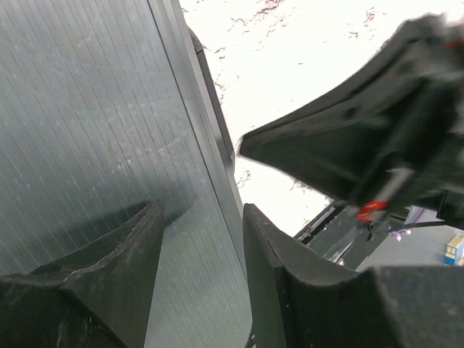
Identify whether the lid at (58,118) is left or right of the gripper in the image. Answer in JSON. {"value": "left"}
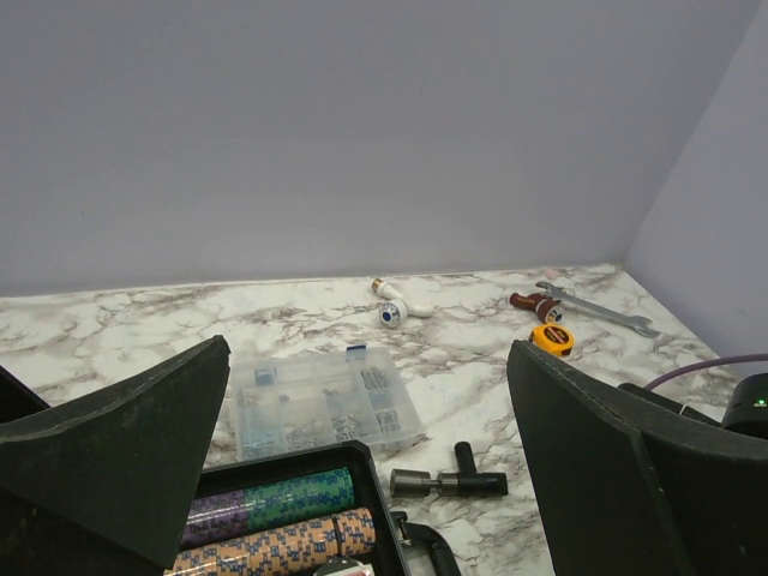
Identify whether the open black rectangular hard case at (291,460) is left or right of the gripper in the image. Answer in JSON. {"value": "left"}
